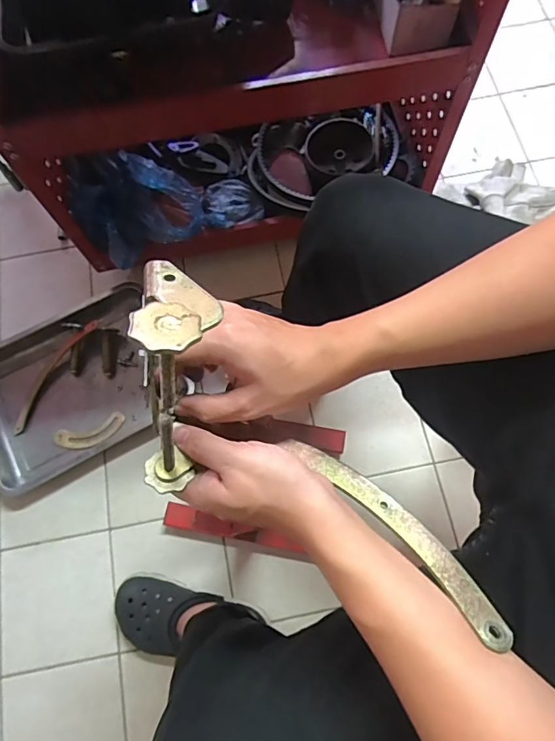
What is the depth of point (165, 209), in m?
0.79
